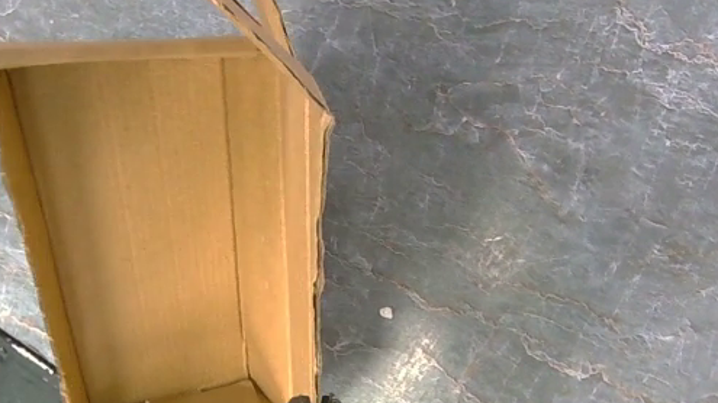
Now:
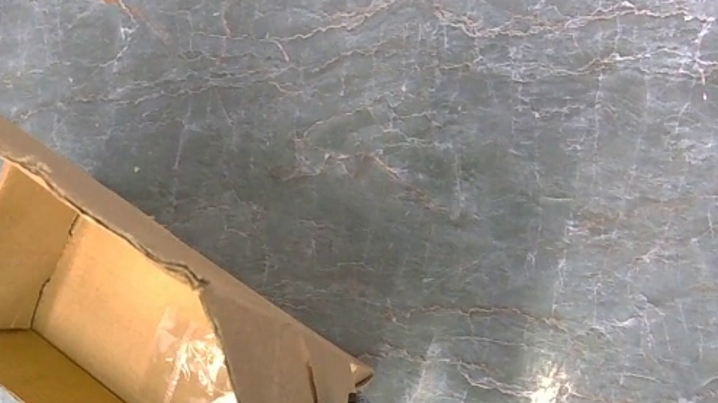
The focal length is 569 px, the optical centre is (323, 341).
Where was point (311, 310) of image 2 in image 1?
[407, 258]
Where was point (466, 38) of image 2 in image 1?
[634, 45]
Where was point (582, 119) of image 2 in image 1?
[704, 160]
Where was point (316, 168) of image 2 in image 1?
[451, 129]
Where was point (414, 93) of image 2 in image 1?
[566, 84]
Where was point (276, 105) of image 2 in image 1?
[428, 49]
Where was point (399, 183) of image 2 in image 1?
[524, 167]
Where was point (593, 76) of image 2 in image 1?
out of view
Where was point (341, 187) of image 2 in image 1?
[469, 154]
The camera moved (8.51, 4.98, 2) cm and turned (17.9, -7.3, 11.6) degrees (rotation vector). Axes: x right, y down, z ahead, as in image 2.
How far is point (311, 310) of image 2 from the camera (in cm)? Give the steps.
Same point in image 1: (407, 258)
Lens distortion: small
With the camera's turn undone = (407, 258) rotated by (-17.9, 7.3, -11.6) degrees = (482, 413)
Shift in x = 482 - 311 = 171 px
Pixels from centre = 482 - 323 = 159 px
Depth = (focal length × move right - pixels from centre × move ahead) / shift = (569 × 8.51 - 159 × 2) / 171 = (4842.19 - 318) / 171 = 4524.19 / 171 = 26.5 cm
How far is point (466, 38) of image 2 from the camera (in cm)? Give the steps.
Same point in image 1: (634, 45)
Lens distortion: small
With the camera's turn undone = (634, 45) rotated by (-17.9, 7.3, -11.6) degrees = (643, 173)
Shift in x = 643 - 466 = 177 px
Pixels from centre = 643 - 323 = 320 px
Depth = (focal length × move right - pixels from centre × move ahead) / shift = (569 × 8.51 - 320 × 2) / 177 = (4842.19 - 640) / 177 = 4202.19 / 177 = 23.7 cm
